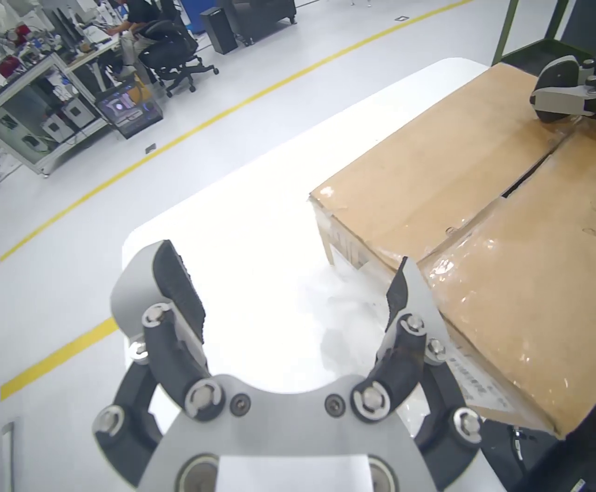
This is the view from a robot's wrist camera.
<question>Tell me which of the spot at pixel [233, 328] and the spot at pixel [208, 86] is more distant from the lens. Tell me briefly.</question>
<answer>Probably the spot at pixel [208, 86].</answer>
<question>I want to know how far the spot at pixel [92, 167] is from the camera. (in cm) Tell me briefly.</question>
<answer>Around 219cm.</answer>
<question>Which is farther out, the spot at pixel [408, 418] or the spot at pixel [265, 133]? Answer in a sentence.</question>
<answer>The spot at pixel [265, 133], it's more distant.</answer>
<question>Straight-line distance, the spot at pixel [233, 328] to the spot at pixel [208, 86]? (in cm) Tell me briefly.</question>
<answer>Best guess: 299cm.</answer>
